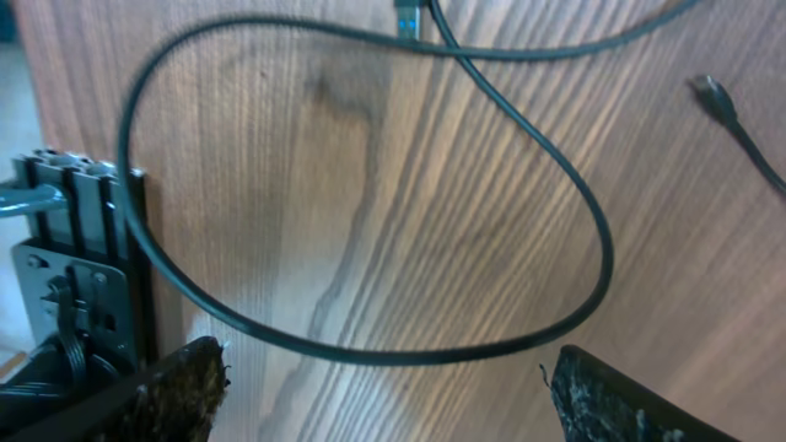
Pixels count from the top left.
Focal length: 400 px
How far apart are the jaw tips and the plug seen at <408, 32>, in inches? Round it.
6in.
